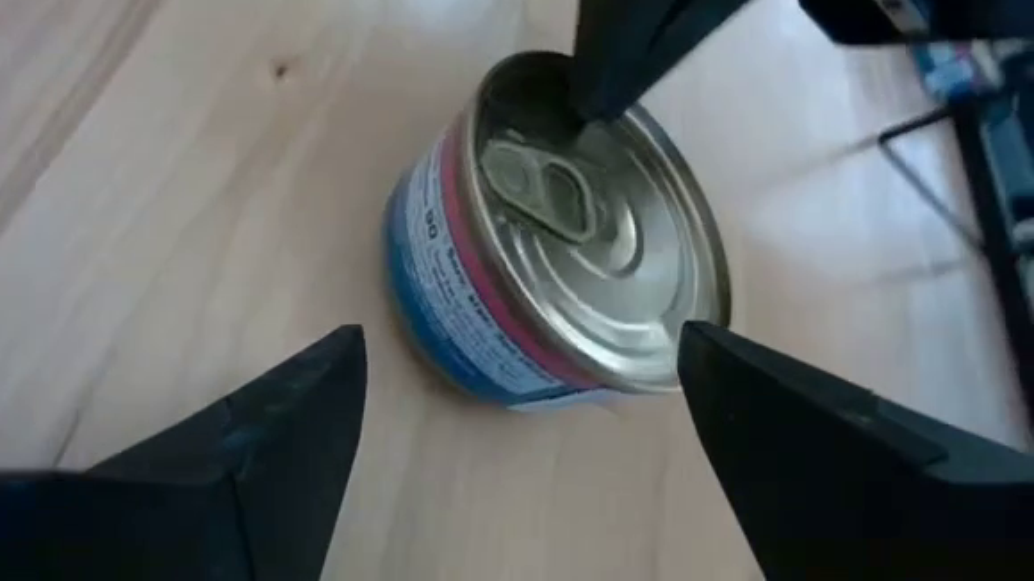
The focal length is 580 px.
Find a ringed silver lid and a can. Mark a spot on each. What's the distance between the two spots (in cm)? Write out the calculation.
Ringed silver lid: at (596, 218), depth ≈ 13.6 cm
Can: at (557, 259), depth ≈ 12.2 cm
Offset across the image ≈ 1.5 cm
Depth offset = 13.6 − 12.2 = 1.4 cm
Total distance = √(offset across the image² + depth offset²) = √(1.5² + 1.4²) = 2.1 cm
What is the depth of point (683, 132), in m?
0.26
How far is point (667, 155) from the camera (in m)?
0.16
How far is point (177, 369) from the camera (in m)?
0.11
